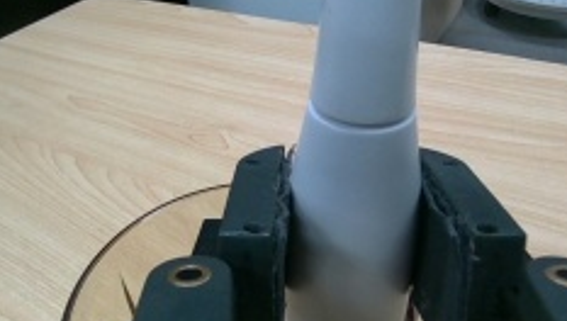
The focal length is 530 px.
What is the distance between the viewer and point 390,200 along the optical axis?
8.6 cm

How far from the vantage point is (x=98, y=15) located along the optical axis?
54.4cm

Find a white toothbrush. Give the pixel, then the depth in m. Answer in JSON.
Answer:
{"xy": [358, 159], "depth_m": 0.082}

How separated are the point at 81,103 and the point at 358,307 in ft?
1.174

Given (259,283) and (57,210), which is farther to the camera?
(57,210)

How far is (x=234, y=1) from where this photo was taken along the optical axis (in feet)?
5.276

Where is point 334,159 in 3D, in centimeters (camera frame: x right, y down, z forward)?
(0.8, 0.0, 8.3)

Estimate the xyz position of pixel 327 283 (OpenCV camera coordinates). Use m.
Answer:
(0.008, 0.021, 0.091)

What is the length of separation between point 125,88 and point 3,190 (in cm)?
12.5

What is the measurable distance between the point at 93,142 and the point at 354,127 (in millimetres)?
310

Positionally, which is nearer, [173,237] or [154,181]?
[173,237]

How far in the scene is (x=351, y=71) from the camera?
0.257 ft

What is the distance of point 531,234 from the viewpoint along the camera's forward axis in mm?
254

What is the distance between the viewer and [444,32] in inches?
66.19

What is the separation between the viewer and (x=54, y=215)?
0.302m

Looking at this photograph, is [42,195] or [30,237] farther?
[42,195]

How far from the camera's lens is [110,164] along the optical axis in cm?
33.6

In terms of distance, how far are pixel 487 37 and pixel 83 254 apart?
1.592 metres
